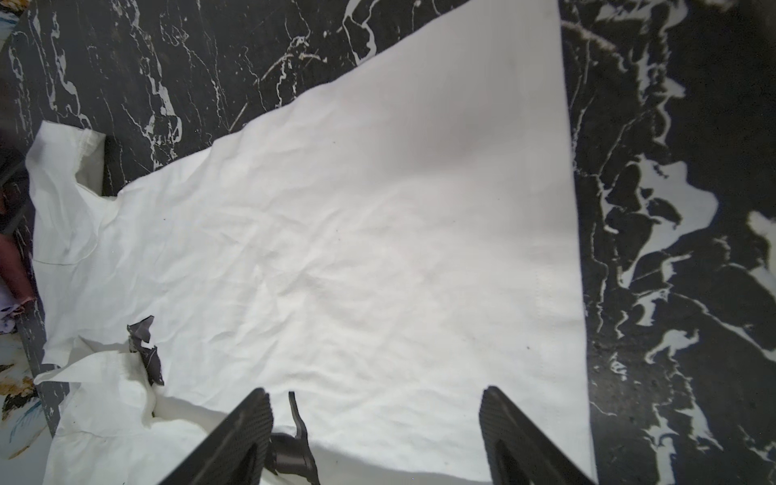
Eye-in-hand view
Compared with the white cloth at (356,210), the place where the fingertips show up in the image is lower.
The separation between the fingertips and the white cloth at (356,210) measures 0.115m.
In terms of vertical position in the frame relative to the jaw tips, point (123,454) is further down.
